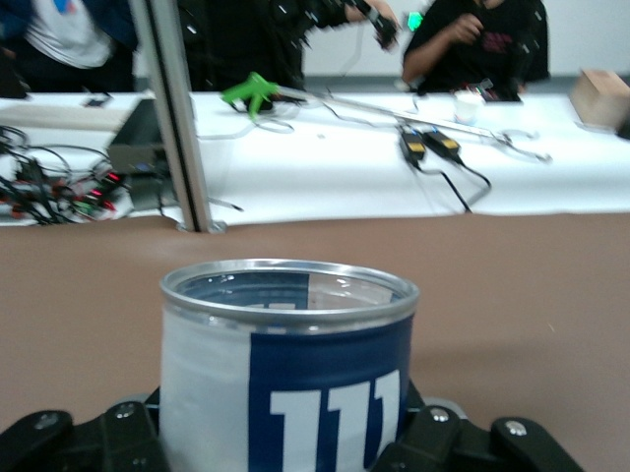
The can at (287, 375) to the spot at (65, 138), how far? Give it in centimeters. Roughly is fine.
roughly 110 cm
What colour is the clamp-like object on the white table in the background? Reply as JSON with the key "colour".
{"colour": "green"}
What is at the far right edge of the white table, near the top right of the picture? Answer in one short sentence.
It is a brown box-shaped object that looks like cardboard.
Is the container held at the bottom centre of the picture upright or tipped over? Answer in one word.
Upright
